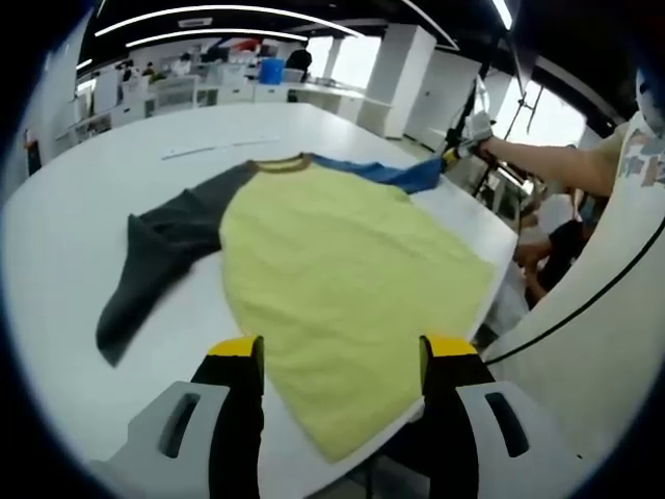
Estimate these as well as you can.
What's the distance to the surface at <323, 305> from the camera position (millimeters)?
Roughly 204 millimeters from the viewpoint.

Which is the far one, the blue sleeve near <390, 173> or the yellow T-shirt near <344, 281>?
The blue sleeve lies farther out.

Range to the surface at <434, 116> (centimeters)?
Maybe 380.1 centimeters.

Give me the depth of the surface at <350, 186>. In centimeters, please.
Estimated at 38.6 centimeters.

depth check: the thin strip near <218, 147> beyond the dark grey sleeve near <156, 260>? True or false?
true

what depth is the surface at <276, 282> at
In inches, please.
The surface at <276, 282> sits about 8.2 inches away.

